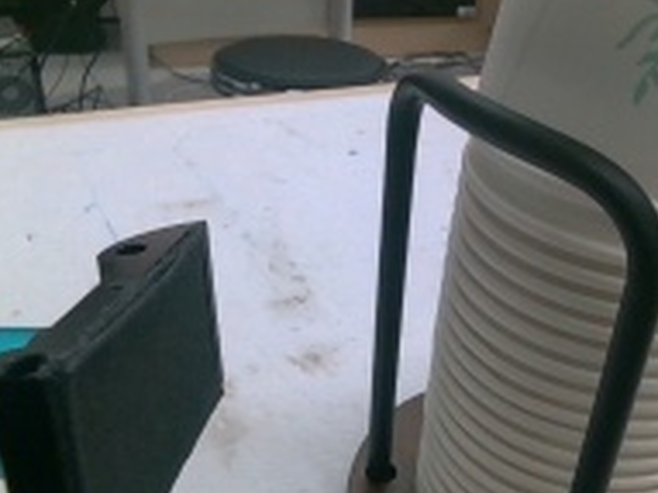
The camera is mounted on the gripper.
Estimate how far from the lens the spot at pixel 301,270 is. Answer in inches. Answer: approx. 13.0 in
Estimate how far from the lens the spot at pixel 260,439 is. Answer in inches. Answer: approx. 9.5 in
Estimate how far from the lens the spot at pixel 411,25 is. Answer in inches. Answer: approx. 112.8 in
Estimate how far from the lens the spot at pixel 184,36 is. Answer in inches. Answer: approx. 76.2 in
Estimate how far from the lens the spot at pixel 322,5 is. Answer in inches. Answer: approx. 82.1 in
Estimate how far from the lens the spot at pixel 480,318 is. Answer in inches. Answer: approx. 6.1 in
